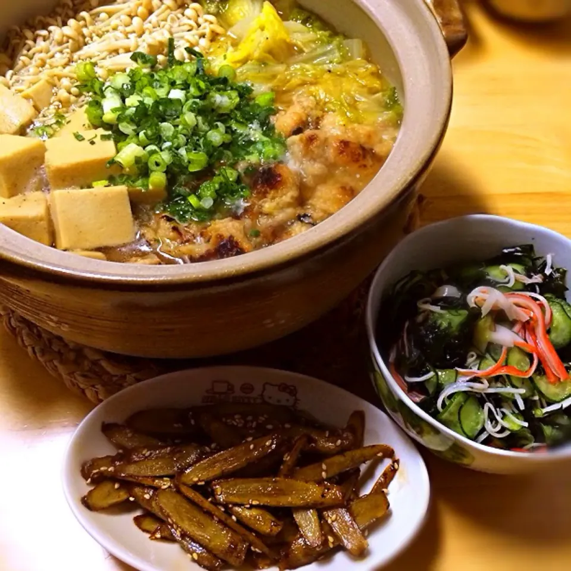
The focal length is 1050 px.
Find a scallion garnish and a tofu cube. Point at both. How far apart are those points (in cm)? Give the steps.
Scallion garnish: pixel (183, 129), depth ≈ 55.0 cm
Tofu cube: pixel (91, 217), depth ≈ 50.8 cm
Difference in the image plane ≈ 6.3 cm
Depth difference = 55.0 - 50.8 = 4.2 cm
Total distance = sqrt(difference in the image plane^2 + depth difference^2) = sqrt(6.3^2 + 4.2^2) = 7.6 cm
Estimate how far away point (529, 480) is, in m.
0.526
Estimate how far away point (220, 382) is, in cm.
52.5
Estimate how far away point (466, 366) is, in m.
0.505
